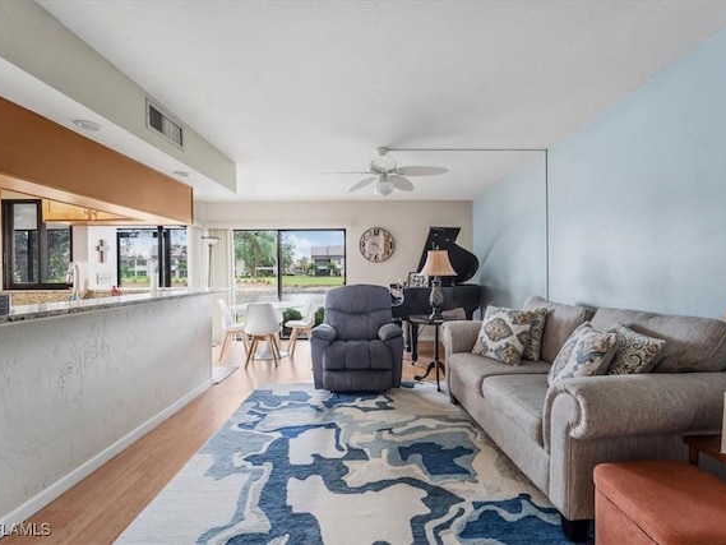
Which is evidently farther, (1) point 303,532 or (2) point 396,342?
(2) point 396,342

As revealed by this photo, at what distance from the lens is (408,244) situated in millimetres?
6422

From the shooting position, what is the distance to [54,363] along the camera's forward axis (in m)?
2.15

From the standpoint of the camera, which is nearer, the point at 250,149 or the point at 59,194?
the point at 59,194

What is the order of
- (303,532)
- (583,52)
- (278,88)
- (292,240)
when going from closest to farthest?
(303,532)
(583,52)
(278,88)
(292,240)

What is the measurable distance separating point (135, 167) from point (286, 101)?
4.65 feet

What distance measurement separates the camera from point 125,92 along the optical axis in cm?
241

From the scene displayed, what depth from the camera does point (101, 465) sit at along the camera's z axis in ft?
7.95

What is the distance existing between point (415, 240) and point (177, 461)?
478 centimetres

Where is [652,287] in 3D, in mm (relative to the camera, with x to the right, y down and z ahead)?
(1872, 99, 2425)

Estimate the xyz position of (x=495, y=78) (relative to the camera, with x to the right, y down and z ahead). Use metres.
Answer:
(0.85, -1.24, 2.43)

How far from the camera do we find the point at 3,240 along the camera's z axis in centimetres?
441

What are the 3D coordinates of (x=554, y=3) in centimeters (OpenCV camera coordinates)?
(88, -123, 173)

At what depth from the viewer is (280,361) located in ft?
16.6

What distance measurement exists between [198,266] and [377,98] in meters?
4.42

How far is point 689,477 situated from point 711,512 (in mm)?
222

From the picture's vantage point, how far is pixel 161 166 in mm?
3301

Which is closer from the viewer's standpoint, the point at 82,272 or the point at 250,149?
the point at 250,149

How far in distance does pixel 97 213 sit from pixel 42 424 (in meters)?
2.71

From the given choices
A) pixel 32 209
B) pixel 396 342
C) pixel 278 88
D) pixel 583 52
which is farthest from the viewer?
pixel 32 209

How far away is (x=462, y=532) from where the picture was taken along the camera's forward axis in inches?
67.4

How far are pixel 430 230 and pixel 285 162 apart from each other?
251 cm

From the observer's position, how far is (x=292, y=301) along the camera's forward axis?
6399 millimetres
